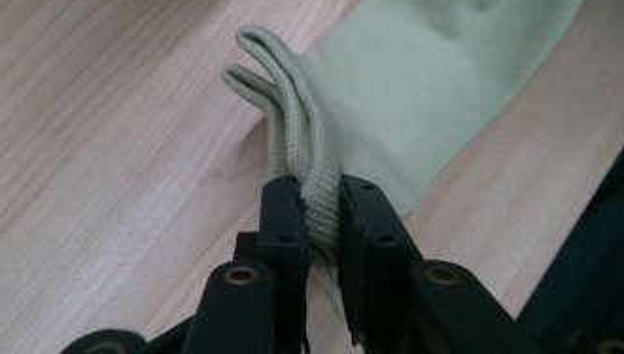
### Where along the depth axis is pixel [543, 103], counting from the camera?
around 0.195 meters

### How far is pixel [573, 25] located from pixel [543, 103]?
around 0.043 meters

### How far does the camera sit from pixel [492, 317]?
around 0.062 meters

